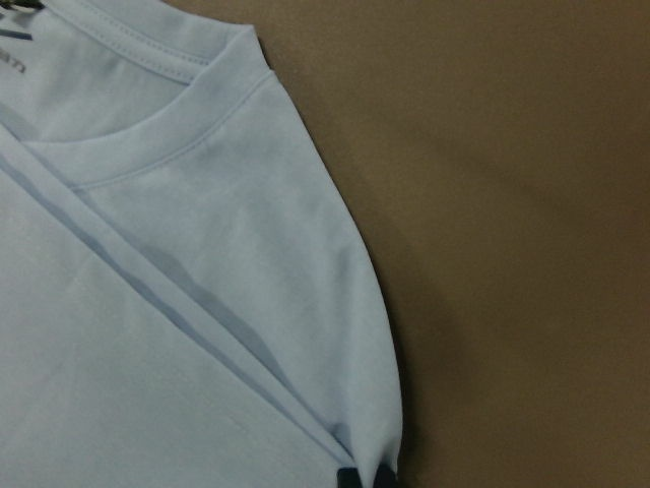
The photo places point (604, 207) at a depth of 15.0 cm.
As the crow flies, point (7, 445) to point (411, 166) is 18.4 cm.
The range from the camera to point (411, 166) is 16.0 cm.
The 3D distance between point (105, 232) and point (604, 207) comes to 17.4 cm.
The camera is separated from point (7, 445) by 17.8 cm.
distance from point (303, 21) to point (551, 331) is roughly 13.5 cm
